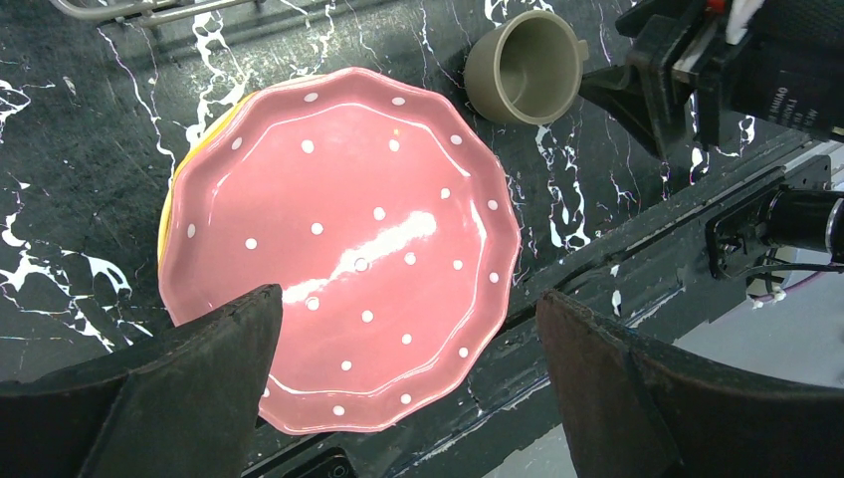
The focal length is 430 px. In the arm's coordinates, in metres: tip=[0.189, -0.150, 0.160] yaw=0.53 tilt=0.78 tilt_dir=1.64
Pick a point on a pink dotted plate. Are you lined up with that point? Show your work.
Pink dotted plate: at (341, 203)
Going straight down, the gripper lands at: (337, 243)
Offset right in the picture ≈ 0.003 m
Offset up in the picture ≈ 0.021 m
Picture right, in the arm's axes = (cos(yaw), sin(yaw)) = (cos(0.53), sin(0.53)) = (0.863, 0.506)
Picture up, in the arm's axes = (-sin(yaw), cos(yaw)) = (-0.506, 0.863)
Move = offset right × picture right + offset up × picture up = 0.003 × (0.863, 0.506) + 0.021 × (-0.506, 0.863) = (-0.008, 0.020) m
Target = tip + move = (0.189, -0.150) + (-0.008, 0.020) = (0.181, -0.130) m
Length of the move = √((-0.008)² + 0.020²) = 0.022 m
Lined up (within 0.02 m)? 0.022 ≥ 0.02, so no
